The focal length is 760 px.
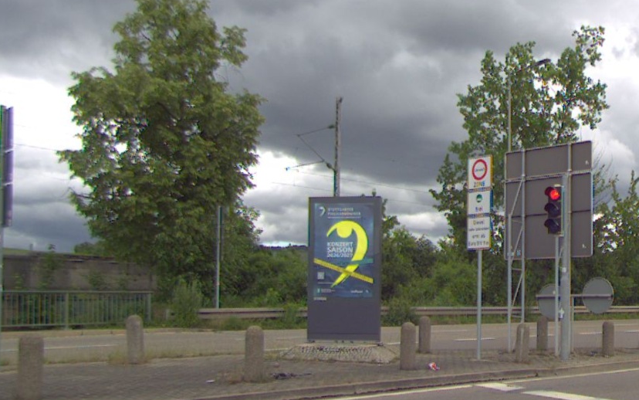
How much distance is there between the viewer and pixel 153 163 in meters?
24.6

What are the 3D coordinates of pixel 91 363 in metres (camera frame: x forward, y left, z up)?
(12.32, 3.38, -2.41)

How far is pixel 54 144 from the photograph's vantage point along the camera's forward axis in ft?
83.8

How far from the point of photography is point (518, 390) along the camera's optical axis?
33.1ft

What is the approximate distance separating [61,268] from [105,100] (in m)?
7.90

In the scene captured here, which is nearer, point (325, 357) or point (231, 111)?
point (325, 357)

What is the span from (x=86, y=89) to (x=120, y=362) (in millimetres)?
13922

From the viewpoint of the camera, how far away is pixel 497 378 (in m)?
11.1

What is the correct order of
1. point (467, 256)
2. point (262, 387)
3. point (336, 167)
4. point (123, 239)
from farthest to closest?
point (336, 167) > point (467, 256) > point (123, 239) > point (262, 387)

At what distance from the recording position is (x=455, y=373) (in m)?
11.5

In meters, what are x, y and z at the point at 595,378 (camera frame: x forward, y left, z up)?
(11.13, -4.26, -2.65)

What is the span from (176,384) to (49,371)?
2416 millimetres

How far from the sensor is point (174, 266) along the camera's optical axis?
25.7 metres

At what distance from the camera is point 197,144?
25.1 metres

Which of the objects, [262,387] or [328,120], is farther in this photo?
[328,120]

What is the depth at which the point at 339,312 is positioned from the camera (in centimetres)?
1438

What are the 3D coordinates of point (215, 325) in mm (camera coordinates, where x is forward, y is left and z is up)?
(23114, 2957, -3551)

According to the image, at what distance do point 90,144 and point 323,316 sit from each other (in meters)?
13.0

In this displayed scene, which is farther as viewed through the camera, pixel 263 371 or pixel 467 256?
pixel 467 256

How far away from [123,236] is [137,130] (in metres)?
3.34

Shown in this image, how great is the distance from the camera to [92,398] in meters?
8.87

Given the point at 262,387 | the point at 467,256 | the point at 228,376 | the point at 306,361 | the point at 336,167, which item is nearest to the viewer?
the point at 262,387

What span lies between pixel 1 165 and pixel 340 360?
567 cm
